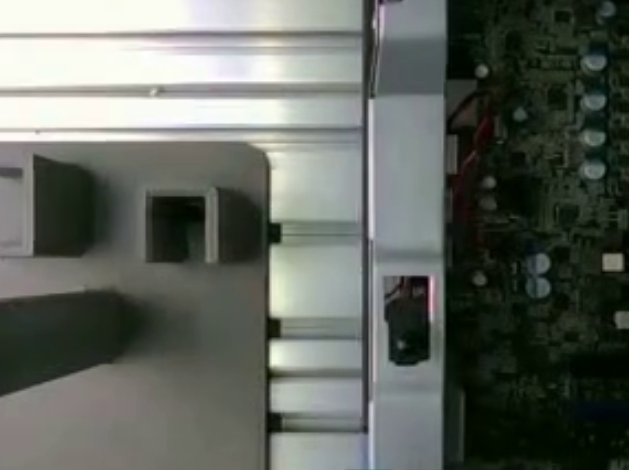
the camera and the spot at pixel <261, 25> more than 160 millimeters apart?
Yes
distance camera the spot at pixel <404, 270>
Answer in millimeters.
About 194 millimeters
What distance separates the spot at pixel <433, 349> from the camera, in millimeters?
About 193 millimeters
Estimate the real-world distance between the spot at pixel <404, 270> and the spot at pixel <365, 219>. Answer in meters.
About 0.173 meters
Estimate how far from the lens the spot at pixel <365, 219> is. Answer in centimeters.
About 36.6 centimeters
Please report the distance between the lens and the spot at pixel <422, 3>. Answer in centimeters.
About 20.9 centimeters
